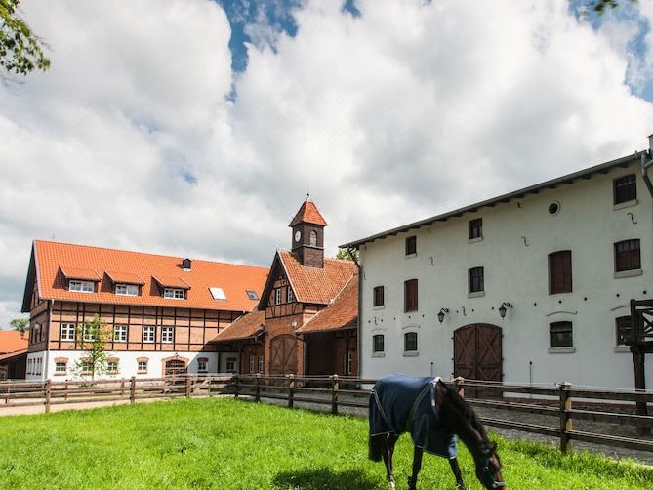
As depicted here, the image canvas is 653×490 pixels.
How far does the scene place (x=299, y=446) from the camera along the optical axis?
9747 mm

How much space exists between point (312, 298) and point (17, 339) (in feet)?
179

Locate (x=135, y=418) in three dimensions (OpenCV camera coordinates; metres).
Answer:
(-4.80, 4.37, 15.53)

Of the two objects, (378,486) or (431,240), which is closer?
(378,486)

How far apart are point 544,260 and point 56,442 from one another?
13.7 meters

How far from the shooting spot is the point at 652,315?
516 inches

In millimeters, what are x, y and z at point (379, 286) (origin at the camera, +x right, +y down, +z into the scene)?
(2289, 1781, 25440)

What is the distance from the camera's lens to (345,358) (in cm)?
2867

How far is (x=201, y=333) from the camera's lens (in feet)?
139

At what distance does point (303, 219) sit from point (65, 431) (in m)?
22.6

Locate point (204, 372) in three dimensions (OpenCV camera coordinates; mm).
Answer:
(-8245, 8674, 41445)

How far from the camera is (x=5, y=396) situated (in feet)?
67.1

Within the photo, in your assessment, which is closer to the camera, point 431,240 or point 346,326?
point 431,240

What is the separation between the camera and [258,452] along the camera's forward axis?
923 centimetres

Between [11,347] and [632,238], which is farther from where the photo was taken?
[11,347]

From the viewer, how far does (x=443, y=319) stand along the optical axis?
21.5 m

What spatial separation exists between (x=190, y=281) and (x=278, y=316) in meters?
13.4

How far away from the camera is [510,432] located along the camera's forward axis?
12337 millimetres

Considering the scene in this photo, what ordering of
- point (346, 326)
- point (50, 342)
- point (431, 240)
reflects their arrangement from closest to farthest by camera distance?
point (431, 240)
point (346, 326)
point (50, 342)

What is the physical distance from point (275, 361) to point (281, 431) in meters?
21.5

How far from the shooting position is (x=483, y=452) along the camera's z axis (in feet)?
20.1

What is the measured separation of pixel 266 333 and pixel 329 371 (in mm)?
5353

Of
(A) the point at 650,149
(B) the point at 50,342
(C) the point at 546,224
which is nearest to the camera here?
(A) the point at 650,149
